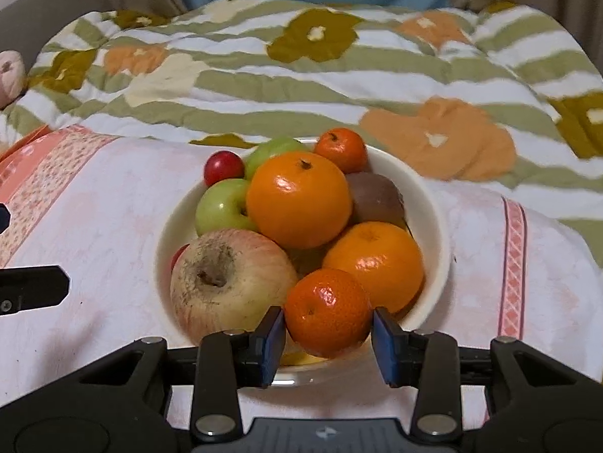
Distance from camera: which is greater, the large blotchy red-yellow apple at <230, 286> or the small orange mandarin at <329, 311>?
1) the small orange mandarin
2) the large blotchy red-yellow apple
2
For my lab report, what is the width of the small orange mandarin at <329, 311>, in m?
0.033 meters
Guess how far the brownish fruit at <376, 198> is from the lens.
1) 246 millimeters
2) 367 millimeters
1
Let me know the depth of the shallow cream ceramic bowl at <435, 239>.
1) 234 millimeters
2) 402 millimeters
1
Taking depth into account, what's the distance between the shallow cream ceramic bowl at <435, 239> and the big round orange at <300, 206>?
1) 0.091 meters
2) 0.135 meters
1
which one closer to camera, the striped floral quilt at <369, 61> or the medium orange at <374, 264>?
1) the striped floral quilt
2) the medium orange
2
